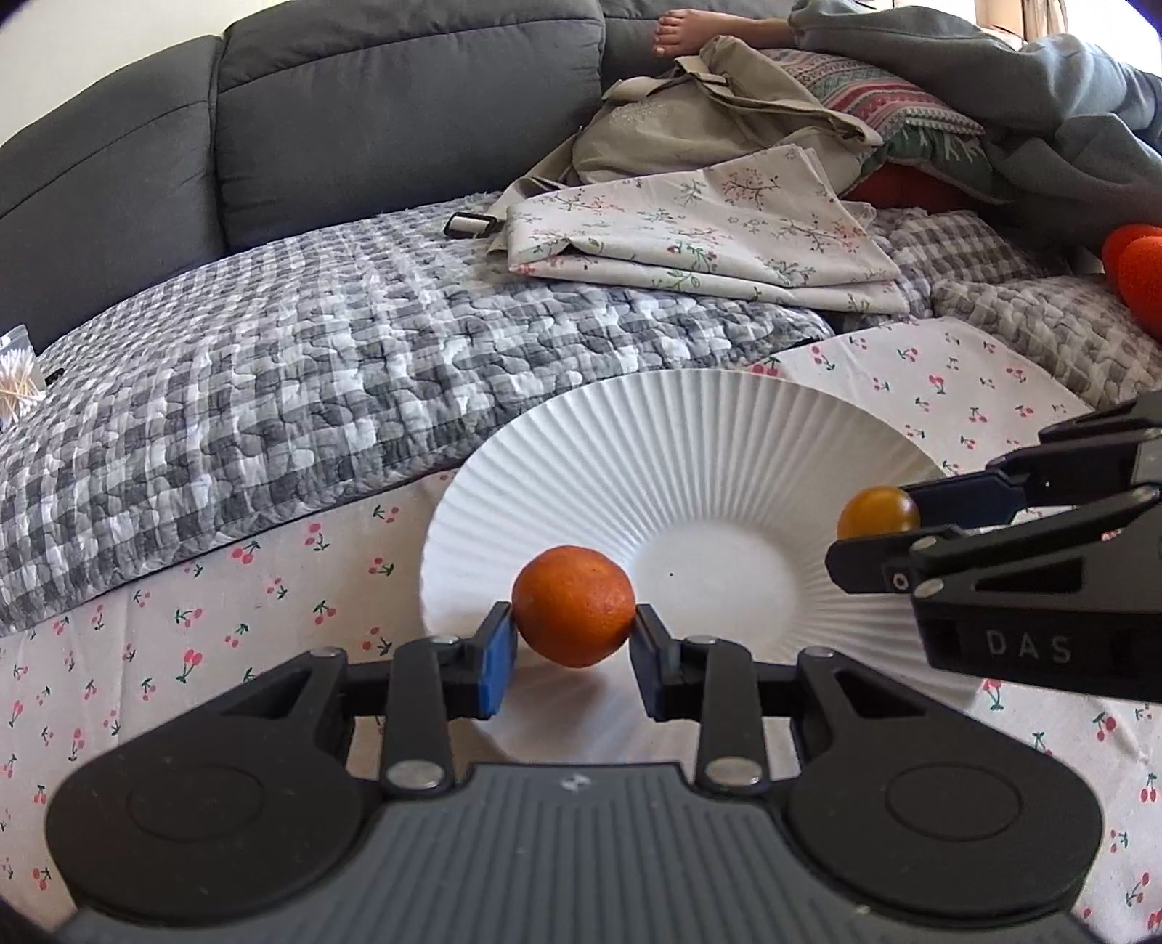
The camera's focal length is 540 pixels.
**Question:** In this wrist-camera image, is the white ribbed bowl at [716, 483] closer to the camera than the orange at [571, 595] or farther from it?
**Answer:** farther

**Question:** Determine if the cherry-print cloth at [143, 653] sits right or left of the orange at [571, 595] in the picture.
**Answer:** left

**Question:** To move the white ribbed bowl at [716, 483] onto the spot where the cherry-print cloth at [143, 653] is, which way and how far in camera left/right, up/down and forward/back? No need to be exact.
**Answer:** left by 0.28 m, then down by 0.08 m, then back by 0.04 m

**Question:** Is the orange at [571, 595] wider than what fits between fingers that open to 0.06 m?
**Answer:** no

